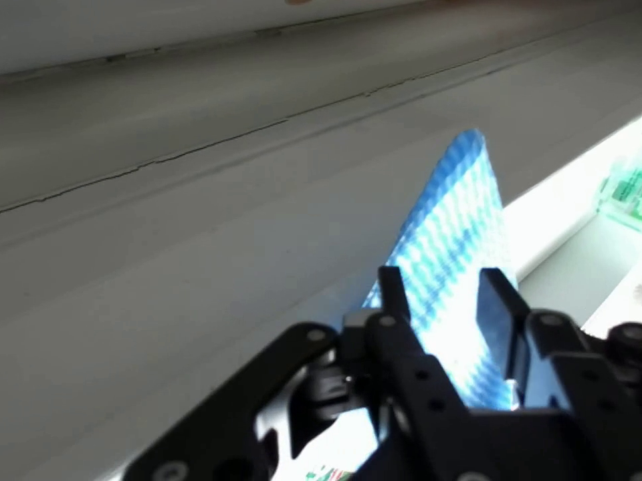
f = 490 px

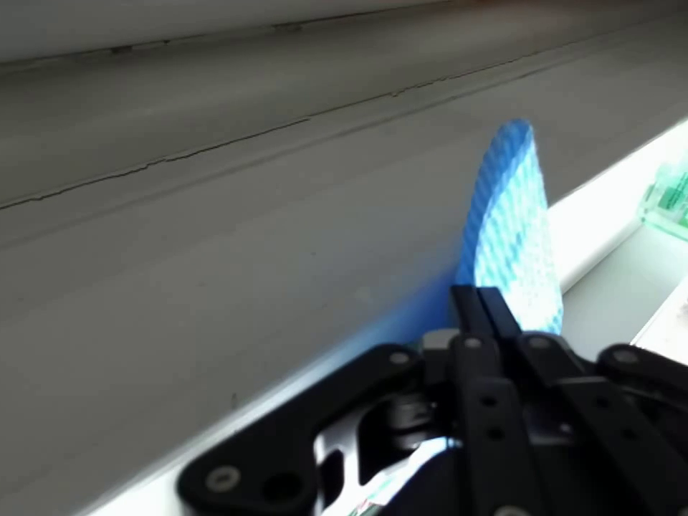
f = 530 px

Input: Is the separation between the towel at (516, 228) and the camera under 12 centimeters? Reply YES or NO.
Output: NO
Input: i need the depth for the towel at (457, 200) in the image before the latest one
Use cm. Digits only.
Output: 20.5
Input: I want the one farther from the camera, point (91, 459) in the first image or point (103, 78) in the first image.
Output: point (103, 78) in the first image
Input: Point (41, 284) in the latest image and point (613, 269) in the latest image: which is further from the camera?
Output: point (613, 269) in the latest image
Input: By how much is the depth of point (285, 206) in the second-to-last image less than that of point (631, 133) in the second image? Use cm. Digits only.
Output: 6.4
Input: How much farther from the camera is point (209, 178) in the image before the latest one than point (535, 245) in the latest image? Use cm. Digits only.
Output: 8.2
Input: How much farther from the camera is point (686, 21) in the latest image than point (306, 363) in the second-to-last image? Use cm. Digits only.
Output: 61.7
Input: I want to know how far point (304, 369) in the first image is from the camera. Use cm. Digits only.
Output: 10.6
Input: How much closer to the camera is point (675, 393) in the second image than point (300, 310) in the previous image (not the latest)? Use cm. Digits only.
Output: 10.0
